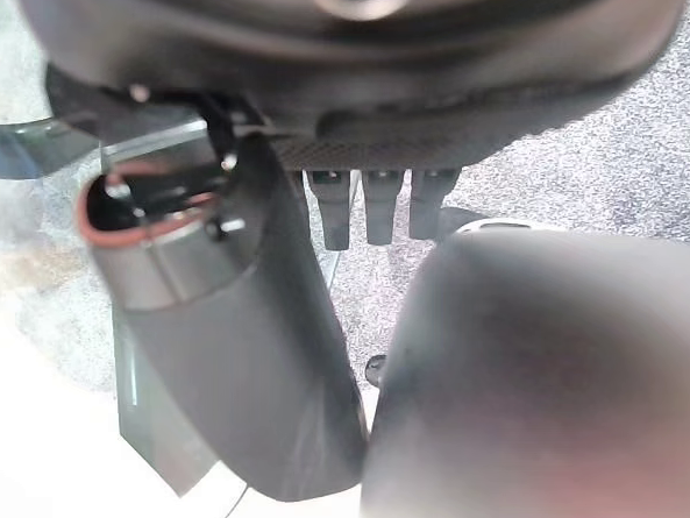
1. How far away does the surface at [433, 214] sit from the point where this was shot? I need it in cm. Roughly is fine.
13cm.
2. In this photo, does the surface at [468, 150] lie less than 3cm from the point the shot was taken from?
No.
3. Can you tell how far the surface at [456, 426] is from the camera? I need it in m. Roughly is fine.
0.08m.
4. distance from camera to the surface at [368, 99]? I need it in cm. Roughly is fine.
5cm.
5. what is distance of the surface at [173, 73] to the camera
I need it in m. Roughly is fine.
0.05m.
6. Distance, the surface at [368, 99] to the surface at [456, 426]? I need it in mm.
73mm.
